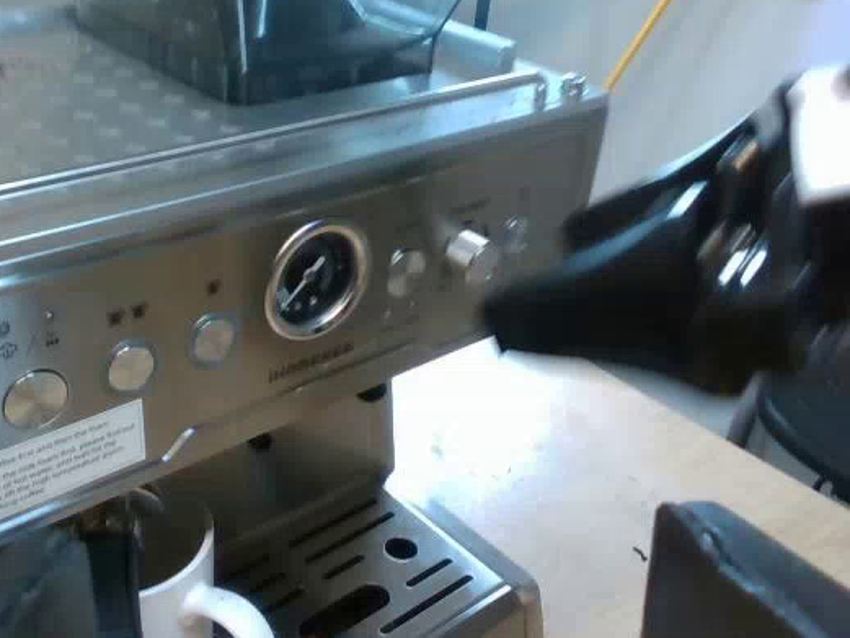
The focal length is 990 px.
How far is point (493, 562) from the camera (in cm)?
55.2
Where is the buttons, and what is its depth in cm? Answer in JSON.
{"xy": [131, 363], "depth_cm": 30.0}
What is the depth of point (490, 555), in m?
0.557
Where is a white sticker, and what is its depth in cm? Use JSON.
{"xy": [33, 467], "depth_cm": 29.3}
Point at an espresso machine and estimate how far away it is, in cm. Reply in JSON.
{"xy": [214, 198], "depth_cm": 29.8}
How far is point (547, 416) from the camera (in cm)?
77.4
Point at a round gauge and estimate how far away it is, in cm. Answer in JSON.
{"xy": [317, 278], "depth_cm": 34.1}
